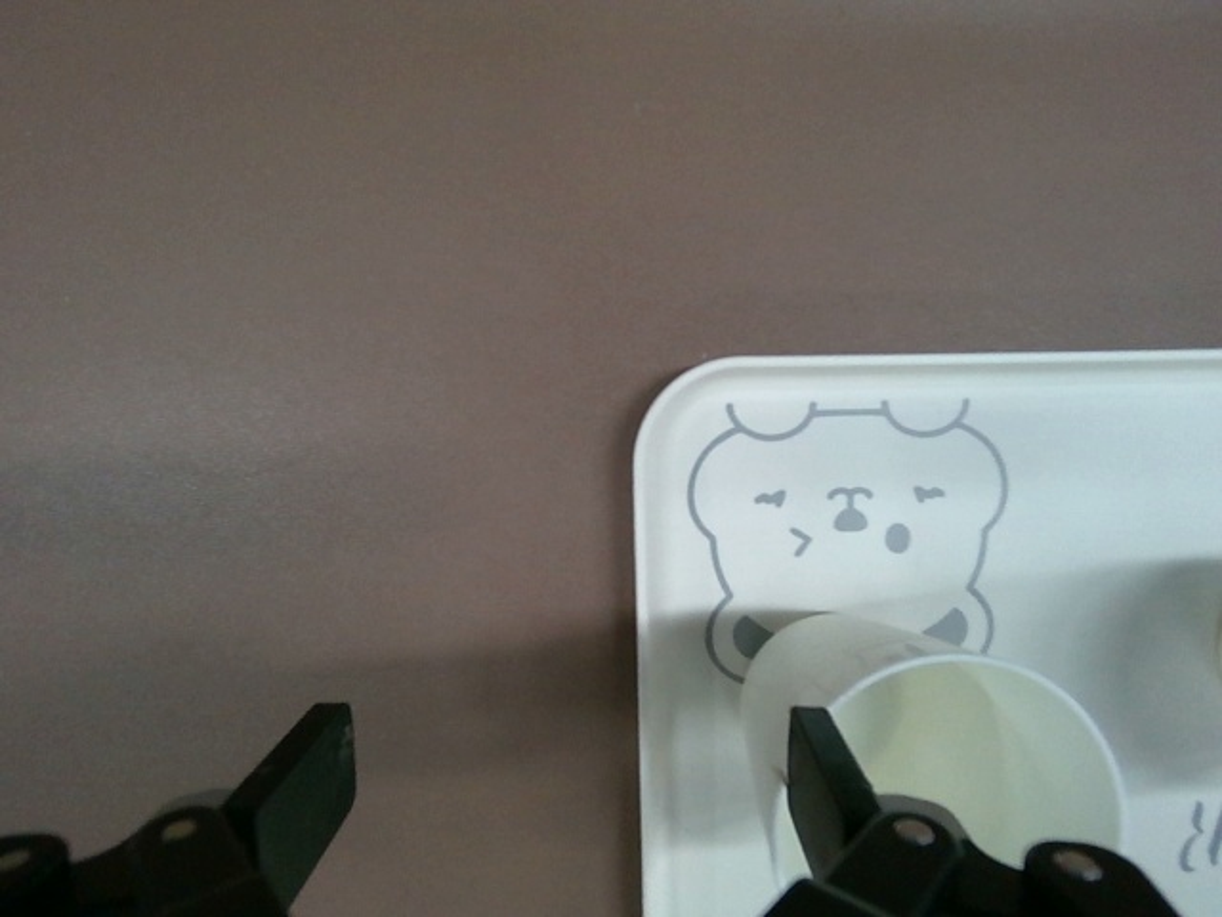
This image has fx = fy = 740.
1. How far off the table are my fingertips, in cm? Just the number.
7
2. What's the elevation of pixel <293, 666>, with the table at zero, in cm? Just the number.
0
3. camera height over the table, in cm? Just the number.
24
